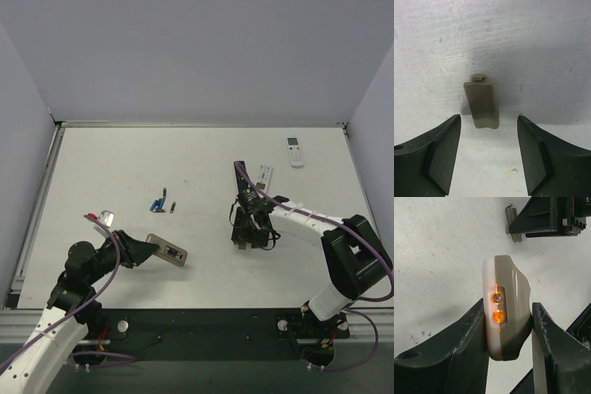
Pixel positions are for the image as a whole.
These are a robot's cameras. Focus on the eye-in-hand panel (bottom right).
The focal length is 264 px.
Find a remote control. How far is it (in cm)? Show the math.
Location: (508, 333)
Edge pixels: (505, 255), (509, 359)
Span in the image = sqrt((509 - 505)**2 + (359 - 255)**2) = 104 px
Actual span ~ 4.8 cm
Distance from the camera = focal length * actual span / span in the image = 264 * 4.8 / 104 = 12.2 cm
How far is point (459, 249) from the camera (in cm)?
32.1
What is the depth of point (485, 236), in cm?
36.5
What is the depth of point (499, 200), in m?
0.415
